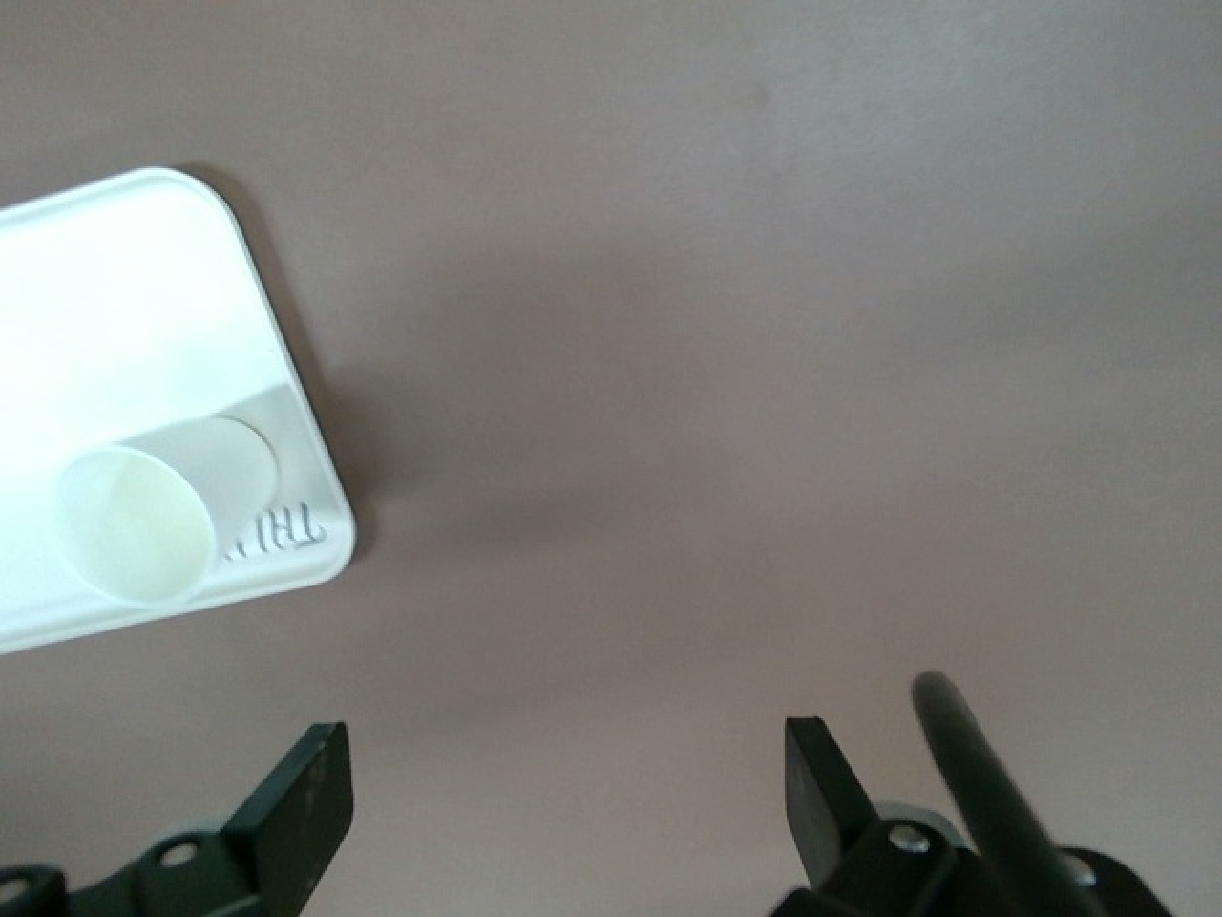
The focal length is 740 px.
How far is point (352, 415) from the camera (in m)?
0.38
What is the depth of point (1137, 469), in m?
0.38
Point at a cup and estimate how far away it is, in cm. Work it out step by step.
Position in the image: (149, 507)
Opposite edges: (144, 433), (194, 594)
Size in the image = √((194 − 144)² + (594 − 433)²) = 169 px
Real size ≈ 7.5 cm
Distance from the camera = focal length × real size ÷ size in the image = 740 × 7.5 ÷ 169 = 32.8 cm
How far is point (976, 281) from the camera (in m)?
0.35
